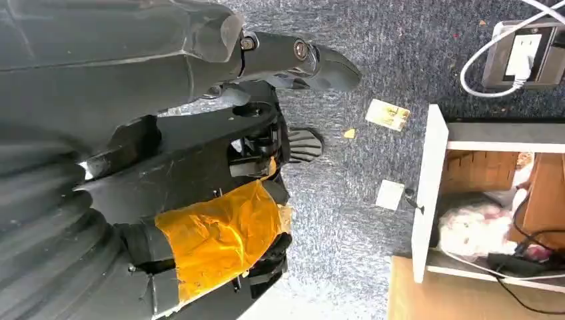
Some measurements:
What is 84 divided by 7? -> 84 divided by 7 is 12.
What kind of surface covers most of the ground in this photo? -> Most of the ground is covered by a speckled grey-blue carpet.
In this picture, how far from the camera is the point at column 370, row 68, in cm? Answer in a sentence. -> It's about 57.5 centimetres away.
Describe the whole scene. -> A black robotic hand with a patch of shiny orange tape reaches in from the left over a carpeted floor. On the right is an open white-edged compartment holding a crumpled pale bundle and dark cables. A white cable is plugged into an outlet in the upper right corner, and a couple of small pale pieces lie on the floor.
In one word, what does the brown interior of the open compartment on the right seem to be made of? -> Wood
